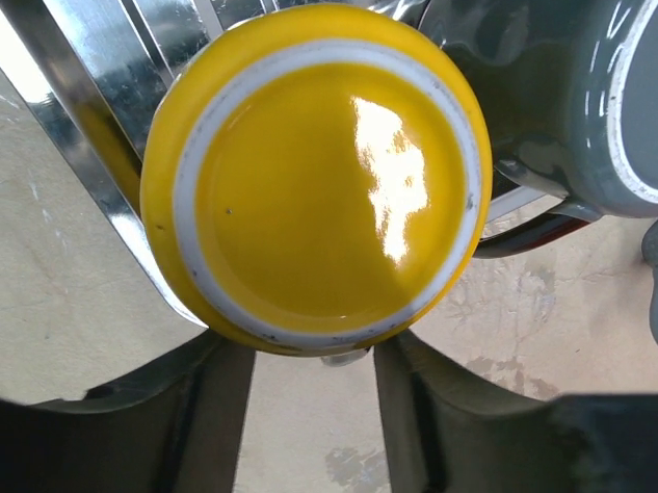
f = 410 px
[request] What's the 3D distance the spot at (498, 154) to the spot at (97, 112), in mm? No need to be exact.
[reply] 139 mm
[request] Tell me the distance from the viewpoint to the spot at (476, 332). I need it in mm. No need to be exact.
[reply] 242 mm
[request] whats closer to the camera the spot at (163, 385) or the spot at (97, 112)
[reply] the spot at (163, 385)
